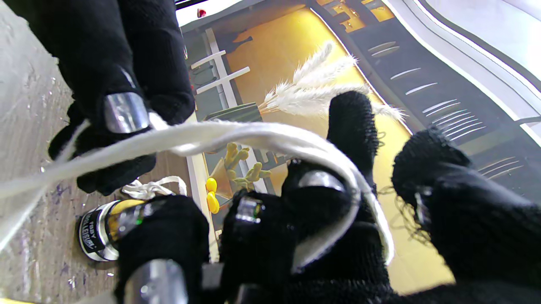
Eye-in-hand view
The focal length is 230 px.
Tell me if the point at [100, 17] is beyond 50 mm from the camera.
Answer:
yes
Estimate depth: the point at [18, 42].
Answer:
It's about 26 cm away.
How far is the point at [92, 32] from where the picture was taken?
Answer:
The point at [92, 32] sits about 8 cm away.
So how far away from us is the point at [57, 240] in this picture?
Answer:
21 cm.
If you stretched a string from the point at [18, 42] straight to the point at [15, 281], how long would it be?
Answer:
Best guess: 27 cm.
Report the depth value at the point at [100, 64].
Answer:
8 cm.
